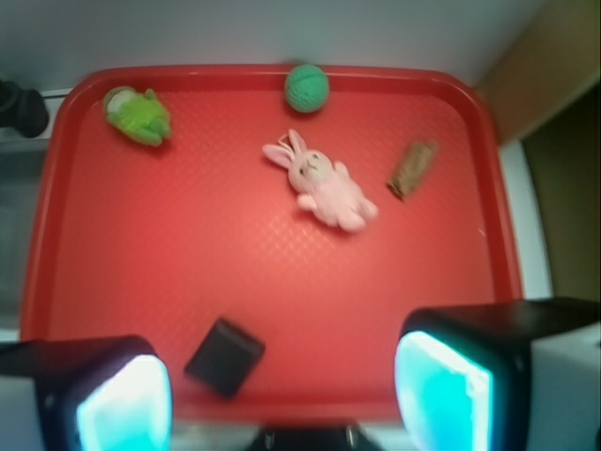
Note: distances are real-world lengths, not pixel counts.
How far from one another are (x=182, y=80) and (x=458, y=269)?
30.5 cm

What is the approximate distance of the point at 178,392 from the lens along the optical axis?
237 millimetres

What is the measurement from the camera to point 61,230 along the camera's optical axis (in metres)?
0.259

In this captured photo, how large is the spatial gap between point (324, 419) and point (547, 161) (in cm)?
29.6

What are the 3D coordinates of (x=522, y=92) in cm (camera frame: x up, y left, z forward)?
(11.9, -20.5, 25.0)

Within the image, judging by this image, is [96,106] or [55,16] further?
[96,106]

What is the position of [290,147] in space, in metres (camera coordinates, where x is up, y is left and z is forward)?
(0.072, -0.004, 0.272)

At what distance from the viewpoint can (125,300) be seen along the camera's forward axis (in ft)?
0.821

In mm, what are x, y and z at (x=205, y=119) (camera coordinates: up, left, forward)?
(103, 75, 286)

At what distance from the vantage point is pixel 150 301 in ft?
0.822

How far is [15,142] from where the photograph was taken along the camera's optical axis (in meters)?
0.280

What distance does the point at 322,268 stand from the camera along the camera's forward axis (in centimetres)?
26.0

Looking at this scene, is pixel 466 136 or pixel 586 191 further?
pixel 466 136

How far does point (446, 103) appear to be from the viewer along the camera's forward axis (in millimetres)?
297

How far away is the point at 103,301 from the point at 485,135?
0.370 metres

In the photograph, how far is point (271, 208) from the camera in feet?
0.882

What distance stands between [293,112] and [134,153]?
0.151 metres

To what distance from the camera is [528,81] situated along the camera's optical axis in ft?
0.793

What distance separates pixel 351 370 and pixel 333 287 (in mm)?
67

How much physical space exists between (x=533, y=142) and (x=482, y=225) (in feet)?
0.326
